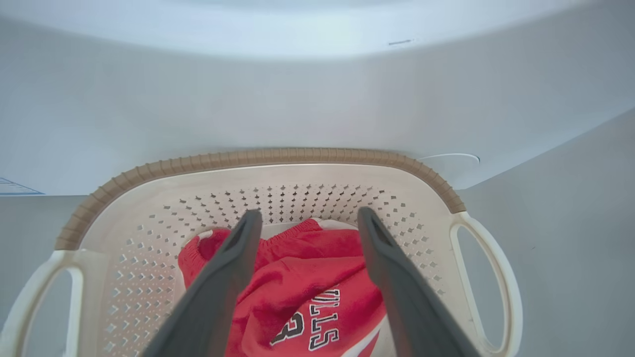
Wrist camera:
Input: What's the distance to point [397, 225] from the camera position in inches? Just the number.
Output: 10.2
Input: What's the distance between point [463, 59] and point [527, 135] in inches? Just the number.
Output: 4.1
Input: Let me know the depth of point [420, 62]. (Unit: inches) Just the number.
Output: 5.2
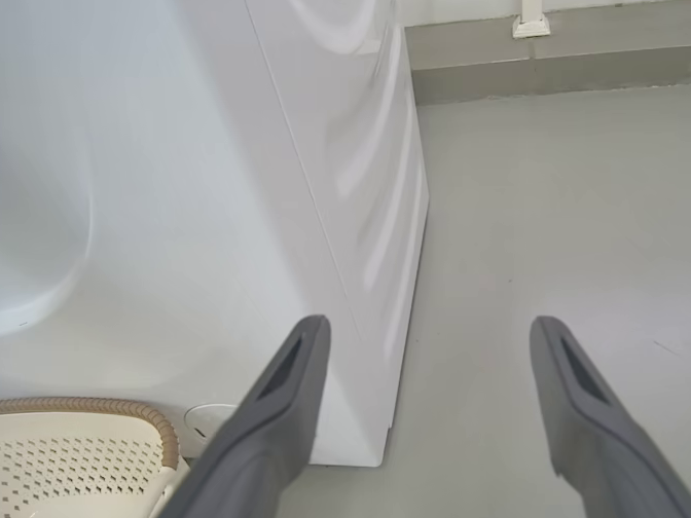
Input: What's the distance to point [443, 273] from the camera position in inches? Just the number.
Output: 25.7
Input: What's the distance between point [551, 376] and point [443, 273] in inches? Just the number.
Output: 22.6
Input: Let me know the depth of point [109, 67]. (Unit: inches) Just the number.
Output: 8.8
